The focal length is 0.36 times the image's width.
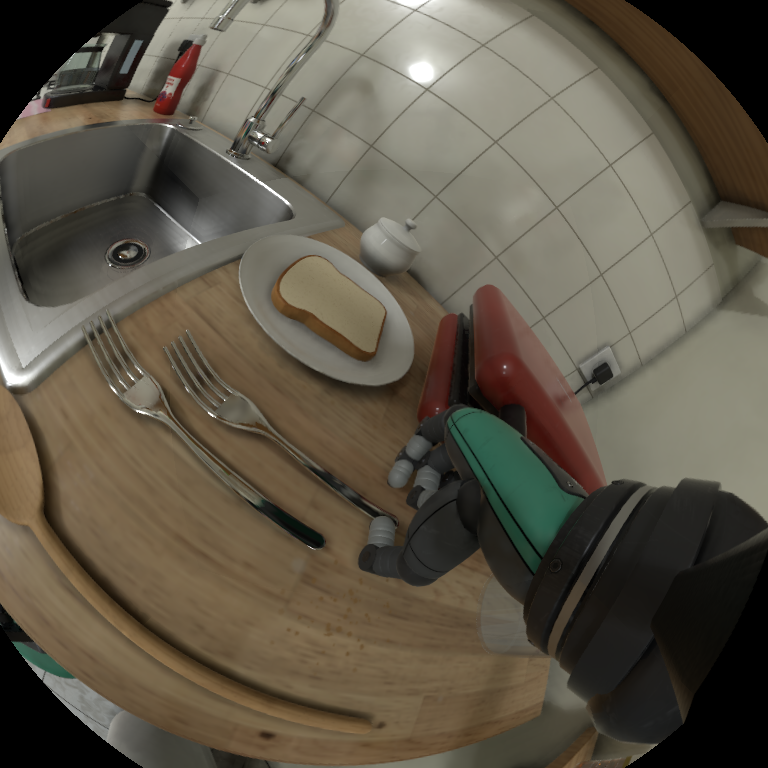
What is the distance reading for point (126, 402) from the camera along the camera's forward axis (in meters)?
0.102

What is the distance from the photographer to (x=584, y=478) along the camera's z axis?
22.4 cm

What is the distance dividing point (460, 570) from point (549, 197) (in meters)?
0.536

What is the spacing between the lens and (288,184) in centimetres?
37.8

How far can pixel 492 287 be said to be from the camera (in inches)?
12.83

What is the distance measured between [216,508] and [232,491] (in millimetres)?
14

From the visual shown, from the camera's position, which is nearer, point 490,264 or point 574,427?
point 574,427

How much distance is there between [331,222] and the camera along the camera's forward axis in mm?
387

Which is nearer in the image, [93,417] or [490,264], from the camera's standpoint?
[93,417]

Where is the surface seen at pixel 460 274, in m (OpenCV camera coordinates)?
(0.140, -0.200, 0.458)

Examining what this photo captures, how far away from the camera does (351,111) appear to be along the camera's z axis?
1.013 feet

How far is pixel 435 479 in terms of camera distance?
0.539 feet

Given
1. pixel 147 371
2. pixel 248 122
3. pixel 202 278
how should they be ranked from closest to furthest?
pixel 147 371, pixel 202 278, pixel 248 122

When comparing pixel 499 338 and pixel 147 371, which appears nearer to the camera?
pixel 147 371

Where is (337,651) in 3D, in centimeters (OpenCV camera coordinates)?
(-2.8, 15.9, 10.5)

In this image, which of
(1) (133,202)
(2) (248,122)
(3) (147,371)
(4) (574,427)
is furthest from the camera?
(1) (133,202)

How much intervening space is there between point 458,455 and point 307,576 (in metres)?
0.112

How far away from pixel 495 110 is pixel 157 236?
24.96 inches

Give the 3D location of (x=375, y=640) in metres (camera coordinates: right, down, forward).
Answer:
(-0.005, 0.166, 0.121)

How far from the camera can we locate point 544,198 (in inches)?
12.88

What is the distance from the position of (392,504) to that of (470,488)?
12.1cm

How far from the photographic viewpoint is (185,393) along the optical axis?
0.443 ft

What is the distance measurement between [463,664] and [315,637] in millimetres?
146
